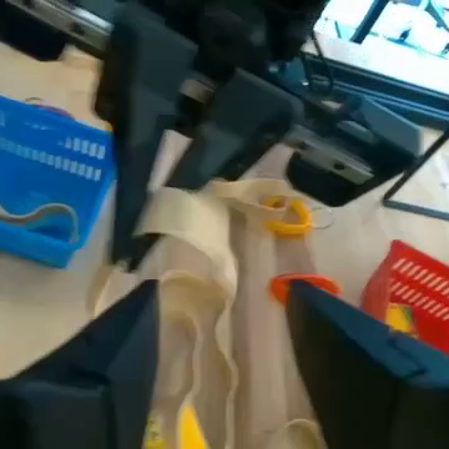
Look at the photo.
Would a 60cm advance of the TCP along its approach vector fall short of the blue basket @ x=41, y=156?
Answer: no
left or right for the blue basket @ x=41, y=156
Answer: It's left for the blue basket @ x=41, y=156.
